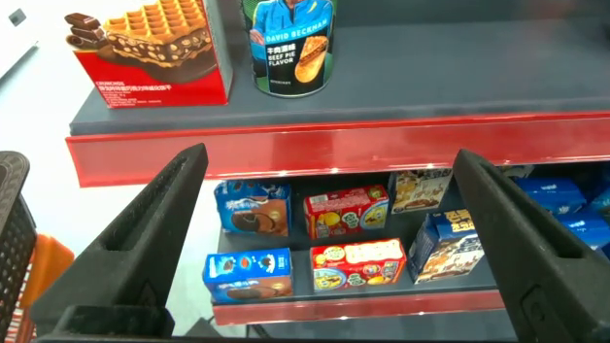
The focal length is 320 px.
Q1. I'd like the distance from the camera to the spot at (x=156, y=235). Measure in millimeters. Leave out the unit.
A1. 85

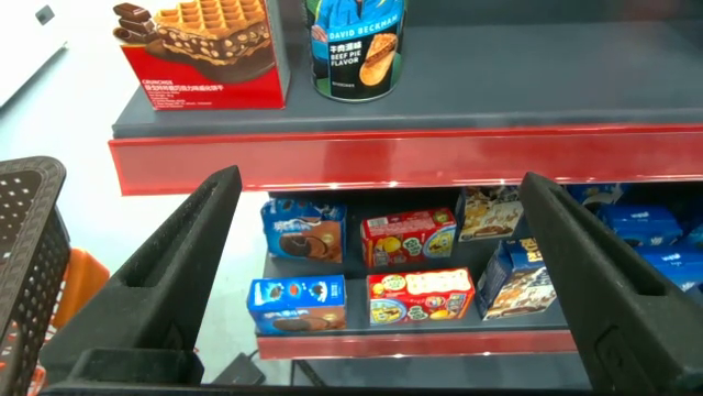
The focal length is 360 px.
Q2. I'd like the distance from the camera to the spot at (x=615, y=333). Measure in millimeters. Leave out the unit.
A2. 80

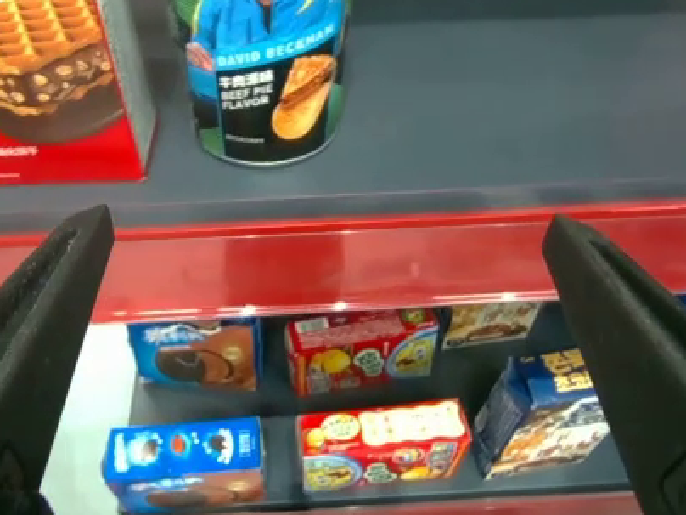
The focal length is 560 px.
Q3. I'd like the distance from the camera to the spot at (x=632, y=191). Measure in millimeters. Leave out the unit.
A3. 238

